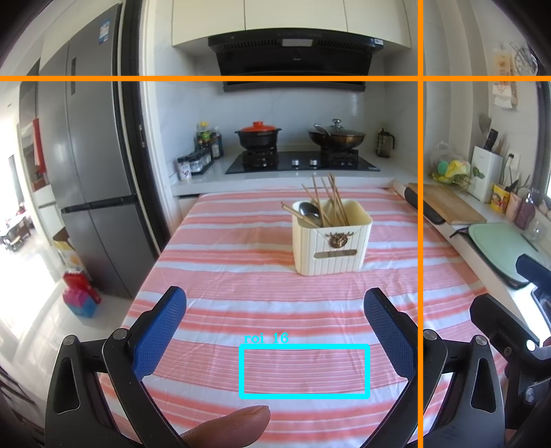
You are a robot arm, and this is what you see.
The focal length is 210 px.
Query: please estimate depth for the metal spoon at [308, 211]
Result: The z-distance from the camera to the metal spoon at [308, 211] is 19.6 inches.
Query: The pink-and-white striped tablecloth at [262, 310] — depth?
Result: The depth of the pink-and-white striped tablecloth at [262, 310] is 15.3 inches.
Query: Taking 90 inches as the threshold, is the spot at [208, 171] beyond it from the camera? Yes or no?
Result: no
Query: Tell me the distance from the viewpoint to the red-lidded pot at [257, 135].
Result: The red-lidded pot at [257, 135] appears at a camera distance of 39.5 inches.
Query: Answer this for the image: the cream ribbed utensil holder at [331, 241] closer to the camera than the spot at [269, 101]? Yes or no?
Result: yes
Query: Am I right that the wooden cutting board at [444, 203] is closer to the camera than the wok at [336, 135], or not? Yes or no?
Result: yes
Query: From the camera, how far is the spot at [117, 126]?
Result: From the lens, the spot at [117, 126] is about 26.4 inches away.
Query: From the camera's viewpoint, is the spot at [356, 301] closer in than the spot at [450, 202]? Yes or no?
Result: yes
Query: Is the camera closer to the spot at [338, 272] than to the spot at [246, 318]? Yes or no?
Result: no
